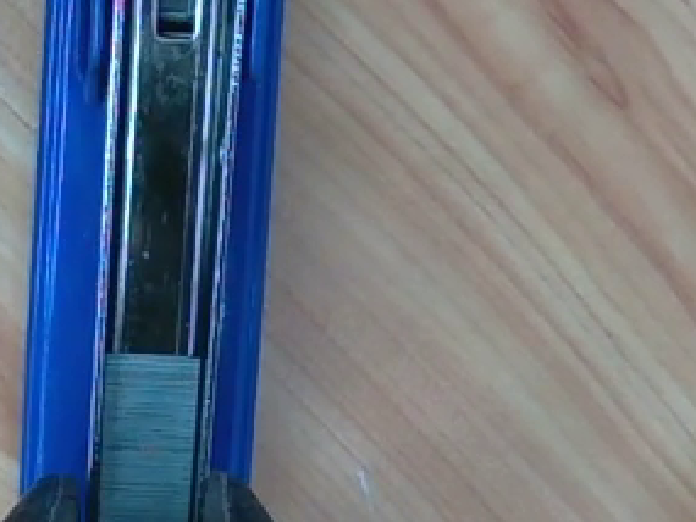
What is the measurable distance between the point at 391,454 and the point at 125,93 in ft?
0.254

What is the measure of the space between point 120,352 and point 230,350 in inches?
0.56

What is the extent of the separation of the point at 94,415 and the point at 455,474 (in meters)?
0.069

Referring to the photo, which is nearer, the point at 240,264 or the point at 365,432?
the point at 240,264

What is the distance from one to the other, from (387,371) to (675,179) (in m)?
0.053

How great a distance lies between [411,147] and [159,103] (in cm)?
5.1

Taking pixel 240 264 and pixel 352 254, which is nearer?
pixel 240 264

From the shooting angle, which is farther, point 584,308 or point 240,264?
point 584,308

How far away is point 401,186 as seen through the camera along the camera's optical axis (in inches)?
6.56

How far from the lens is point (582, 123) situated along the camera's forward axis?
0.566ft

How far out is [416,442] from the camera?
173mm

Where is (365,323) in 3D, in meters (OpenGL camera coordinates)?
(0.002, -0.010, -0.168)

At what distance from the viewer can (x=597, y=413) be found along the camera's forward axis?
0.593 ft

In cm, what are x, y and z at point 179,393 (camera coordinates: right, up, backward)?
(-2.1, -1.7, -12.9)

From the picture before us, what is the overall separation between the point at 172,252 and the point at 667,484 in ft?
0.334

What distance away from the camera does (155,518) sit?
13.0cm

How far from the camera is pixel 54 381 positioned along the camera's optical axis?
13.3 cm

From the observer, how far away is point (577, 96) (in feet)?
0.563

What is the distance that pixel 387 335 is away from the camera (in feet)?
0.556

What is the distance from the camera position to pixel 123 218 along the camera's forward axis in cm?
12.6

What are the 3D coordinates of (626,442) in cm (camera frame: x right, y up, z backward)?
(4.5, -3.0, -18.3)
